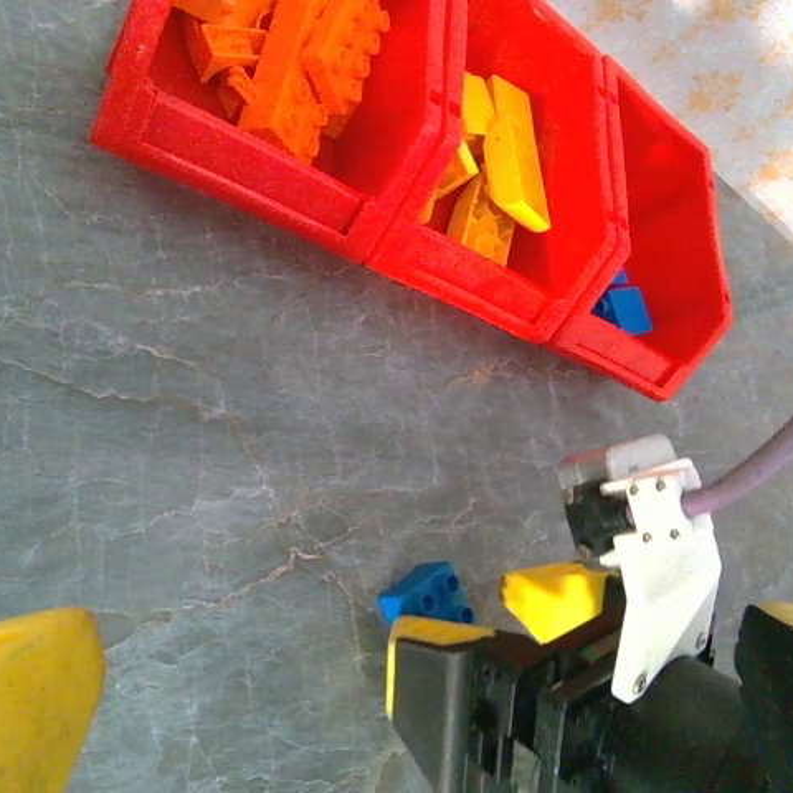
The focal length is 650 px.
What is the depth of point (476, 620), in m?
0.321
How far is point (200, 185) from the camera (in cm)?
25.4
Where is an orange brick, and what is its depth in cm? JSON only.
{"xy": [346, 37], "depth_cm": 28.3}
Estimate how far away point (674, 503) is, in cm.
20.5
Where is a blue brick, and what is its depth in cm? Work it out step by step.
Location: (432, 590)
Opposite edges: (378, 596), (462, 591)
Size in the image = √((462 − 378)² + (596 − 591)²) = 84 px
Physical size ≈ 3.8 cm
Depth = focal length × physical size ÷ size in the image = 650 × 3.8 ÷ 84 = 29.4 cm
